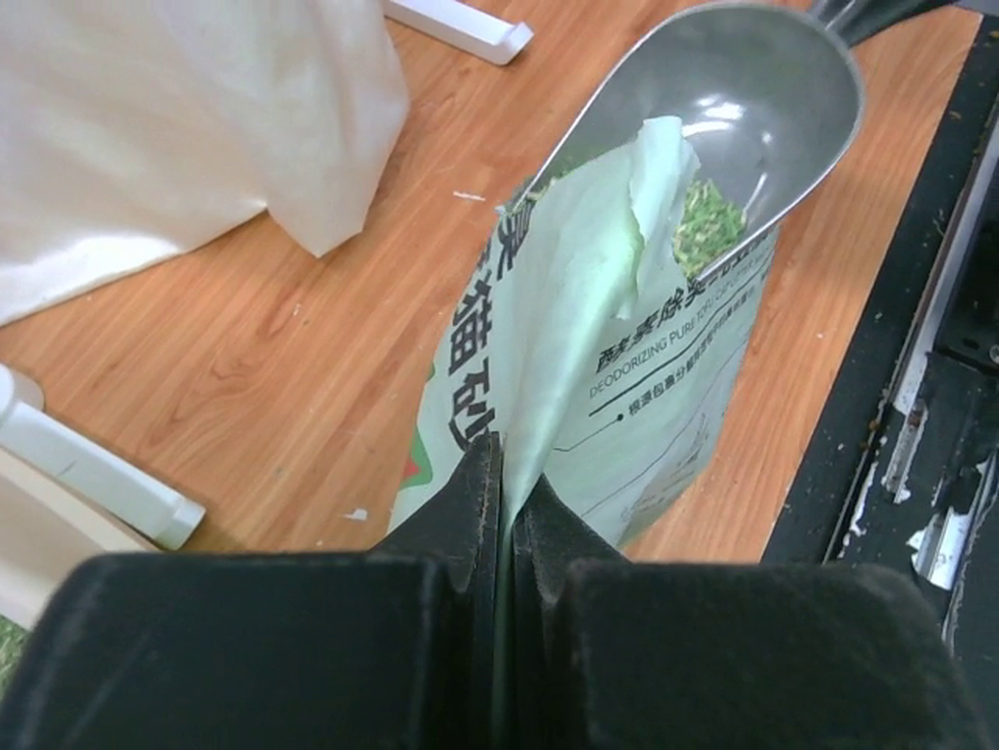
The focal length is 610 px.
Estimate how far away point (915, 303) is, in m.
0.45
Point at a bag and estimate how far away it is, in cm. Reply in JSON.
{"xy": [161, 121], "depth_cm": 37.5}
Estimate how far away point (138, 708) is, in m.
0.03
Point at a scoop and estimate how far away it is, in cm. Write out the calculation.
Pixel: (760, 82)
Edges: (647, 36), (831, 169)
Size in pixels = √((831 − 647)² + (169 − 36)²) = 227 px
True size ≈ 7.9 cm
Distance = focal length × true size ÷ size in pixels = 610 × 7.9 ÷ 227 = 21.2 cm
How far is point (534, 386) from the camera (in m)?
0.12
